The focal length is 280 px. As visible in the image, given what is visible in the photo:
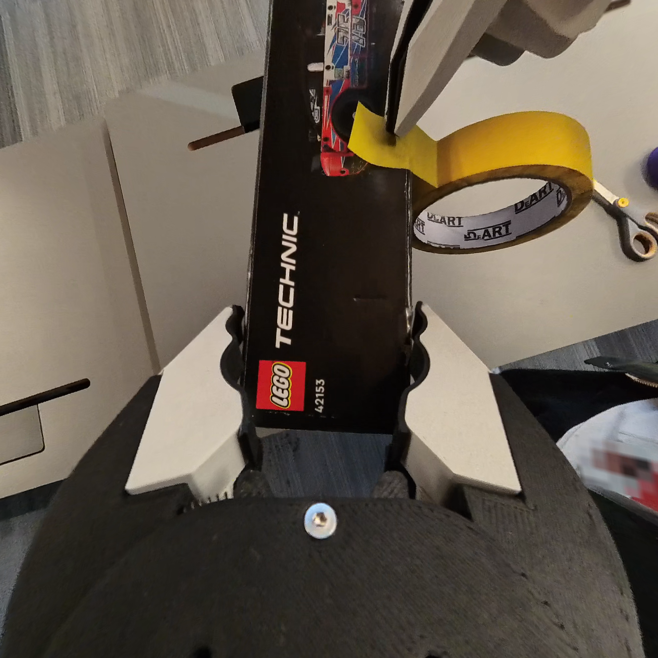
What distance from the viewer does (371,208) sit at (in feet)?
0.392

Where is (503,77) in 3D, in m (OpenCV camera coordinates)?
(0.338, -0.485, 0.533)

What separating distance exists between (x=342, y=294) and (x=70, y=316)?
0.715m

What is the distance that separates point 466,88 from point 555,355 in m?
1.115

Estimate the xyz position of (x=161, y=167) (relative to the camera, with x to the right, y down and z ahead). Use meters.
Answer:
(-0.340, -0.328, 0.561)

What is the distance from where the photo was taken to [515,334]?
47.5 cm

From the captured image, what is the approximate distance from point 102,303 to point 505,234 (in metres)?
0.706

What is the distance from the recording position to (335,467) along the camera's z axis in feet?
3.913

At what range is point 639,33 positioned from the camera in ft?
1.721

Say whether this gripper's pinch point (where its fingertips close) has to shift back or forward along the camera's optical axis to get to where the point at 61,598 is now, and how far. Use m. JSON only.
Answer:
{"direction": "back", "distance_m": 0.108}

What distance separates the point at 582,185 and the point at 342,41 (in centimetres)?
13.0

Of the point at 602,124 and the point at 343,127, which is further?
the point at 602,124

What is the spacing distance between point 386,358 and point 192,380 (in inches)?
2.80

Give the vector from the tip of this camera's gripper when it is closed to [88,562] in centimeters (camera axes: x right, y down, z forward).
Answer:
(-4.2, 5.6, -10.4)

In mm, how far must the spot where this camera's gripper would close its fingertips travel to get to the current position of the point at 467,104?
626

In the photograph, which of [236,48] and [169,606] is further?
[236,48]

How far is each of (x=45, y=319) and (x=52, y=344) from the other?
0.059 meters

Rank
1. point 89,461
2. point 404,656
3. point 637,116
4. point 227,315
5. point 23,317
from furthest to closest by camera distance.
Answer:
point 23,317 → point 637,116 → point 227,315 → point 89,461 → point 404,656

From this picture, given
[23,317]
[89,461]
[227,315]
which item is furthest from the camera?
[23,317]

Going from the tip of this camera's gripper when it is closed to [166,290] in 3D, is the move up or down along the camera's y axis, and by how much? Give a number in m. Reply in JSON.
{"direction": "up", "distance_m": 0.060}

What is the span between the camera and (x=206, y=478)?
0.064 meters

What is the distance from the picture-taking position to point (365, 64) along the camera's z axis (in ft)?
0.420

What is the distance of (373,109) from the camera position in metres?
0.125

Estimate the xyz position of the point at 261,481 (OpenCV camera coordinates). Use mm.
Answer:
(-15, 33, 60)

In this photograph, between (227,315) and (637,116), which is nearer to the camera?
(227,315)

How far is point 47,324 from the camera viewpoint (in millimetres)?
579

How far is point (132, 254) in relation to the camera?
0.580 m
